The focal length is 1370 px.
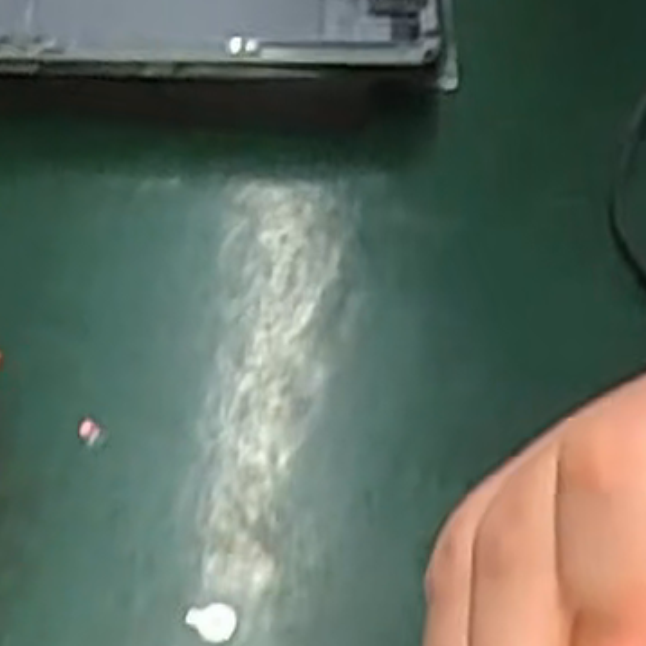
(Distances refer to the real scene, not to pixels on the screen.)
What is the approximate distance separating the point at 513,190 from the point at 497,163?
0.45 inches

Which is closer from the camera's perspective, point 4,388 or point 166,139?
point 4,388

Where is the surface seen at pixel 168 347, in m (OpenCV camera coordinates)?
(-0.044, 0.007, 0.385)

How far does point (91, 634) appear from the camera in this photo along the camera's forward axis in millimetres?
340

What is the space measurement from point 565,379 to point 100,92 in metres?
0.160

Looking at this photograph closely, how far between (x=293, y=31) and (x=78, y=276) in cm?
9.9

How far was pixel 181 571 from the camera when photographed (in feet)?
1.154

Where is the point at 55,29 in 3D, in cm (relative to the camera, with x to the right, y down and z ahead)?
(-8.0, -8.8, 40.4)

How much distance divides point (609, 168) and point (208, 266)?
0.127 metres

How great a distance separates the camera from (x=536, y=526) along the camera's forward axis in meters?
0.195

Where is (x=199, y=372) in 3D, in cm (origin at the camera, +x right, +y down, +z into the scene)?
(-3.5, 1.4, 38.2)

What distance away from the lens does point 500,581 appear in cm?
20.0

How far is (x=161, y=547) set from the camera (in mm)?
354

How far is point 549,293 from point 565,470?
21.4 centimetres

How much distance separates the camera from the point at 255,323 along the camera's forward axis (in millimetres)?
390

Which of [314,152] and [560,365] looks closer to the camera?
[560,365]

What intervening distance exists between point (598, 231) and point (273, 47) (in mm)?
111

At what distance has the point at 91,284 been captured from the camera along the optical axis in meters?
0.398

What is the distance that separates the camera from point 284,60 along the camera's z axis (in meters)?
0.410

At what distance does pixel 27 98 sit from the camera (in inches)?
16.10
